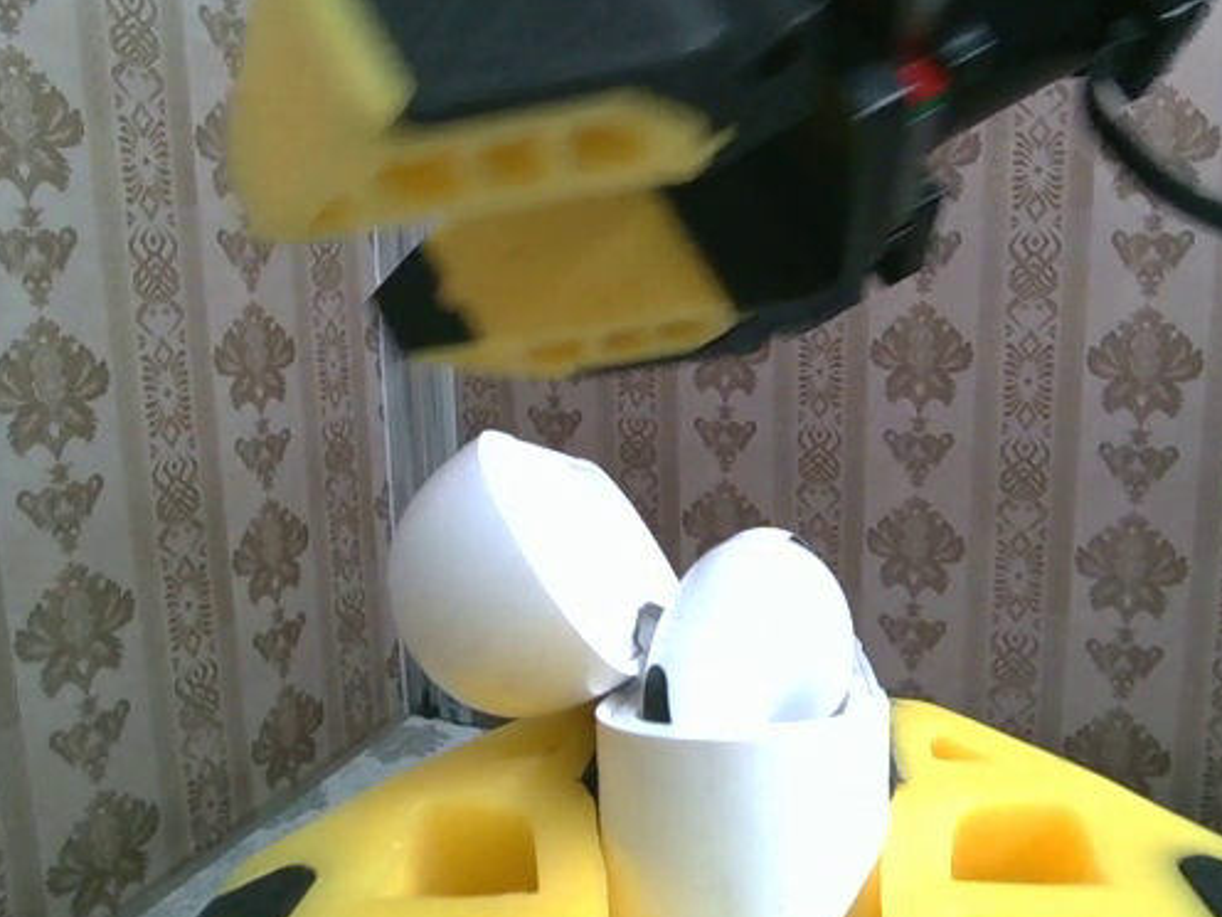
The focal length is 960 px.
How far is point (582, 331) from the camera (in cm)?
17.1
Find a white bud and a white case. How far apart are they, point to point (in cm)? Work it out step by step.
White bud: pixel (760, 634), depth ≈ 6.7 cm
White case: pixel (732, 831), depth ≈ 6.0 cm
Offset in the image plane ≈ 1.1 cm
Depth offset = 6.7 − 6.0 = 0.7 cm
Straight-line distance = √(offset in the image plane² + depth offset²) = √(1.1² + 0.7²) = 1.3 cm
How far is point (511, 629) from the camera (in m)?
0.06
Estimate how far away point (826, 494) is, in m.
0.69
